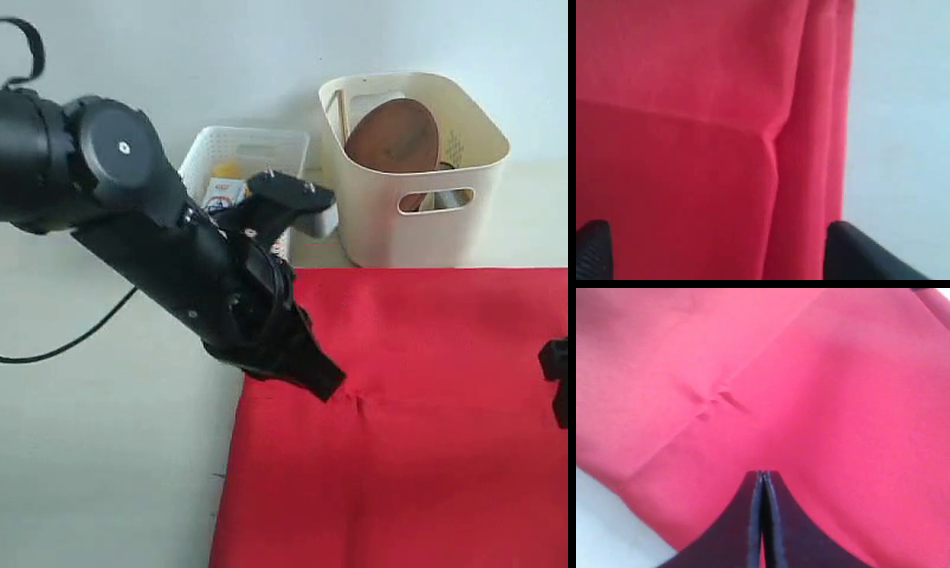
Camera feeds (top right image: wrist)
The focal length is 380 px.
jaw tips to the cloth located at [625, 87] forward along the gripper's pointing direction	79 mm
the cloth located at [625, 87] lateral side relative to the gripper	left
